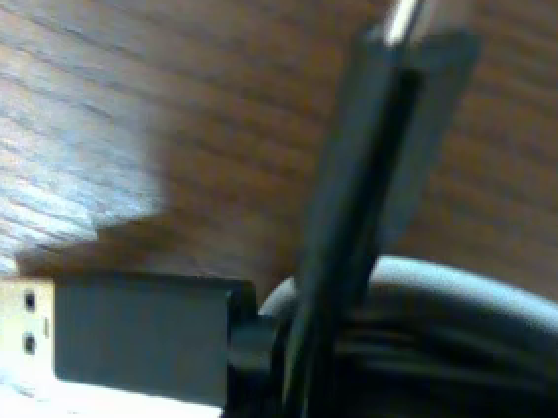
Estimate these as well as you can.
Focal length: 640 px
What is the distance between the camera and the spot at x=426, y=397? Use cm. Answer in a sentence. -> The camera sees the spot at x=426, y=397 at a depth of 8.9 cm.
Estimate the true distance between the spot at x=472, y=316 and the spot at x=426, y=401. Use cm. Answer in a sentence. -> Going straight from the spot at x=472, y=316 to the spot at x=426, y=401 covers 1.4 cm.
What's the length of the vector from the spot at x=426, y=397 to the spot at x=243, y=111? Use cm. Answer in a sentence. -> The actual distance between the spot at x=426, y=397 and the spot at x=243, y=111 is close to 4.7 cm.
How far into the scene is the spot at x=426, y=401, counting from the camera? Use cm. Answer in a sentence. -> Along the camera's viewing axis, the spot at x=426, y=401 is 8.9 cm out.
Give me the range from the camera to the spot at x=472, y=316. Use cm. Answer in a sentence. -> In this image, the depth of the spot at x=472, y=316 is roughly 8.7 cm.
